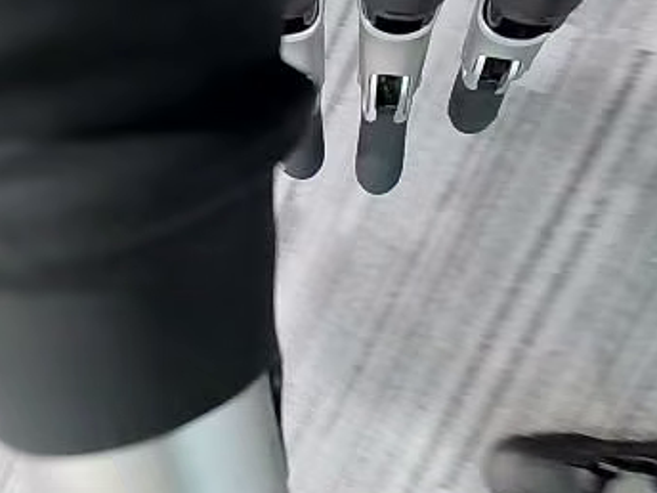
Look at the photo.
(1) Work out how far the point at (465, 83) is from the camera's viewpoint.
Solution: approx. 6.2in
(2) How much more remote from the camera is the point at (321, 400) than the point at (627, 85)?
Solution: approx. 5.1in
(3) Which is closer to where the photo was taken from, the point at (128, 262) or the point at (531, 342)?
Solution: the point at (128, 262)
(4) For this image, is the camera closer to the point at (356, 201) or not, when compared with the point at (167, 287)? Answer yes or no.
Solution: no
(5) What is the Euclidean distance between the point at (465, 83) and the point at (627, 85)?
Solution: approx. 16.8in
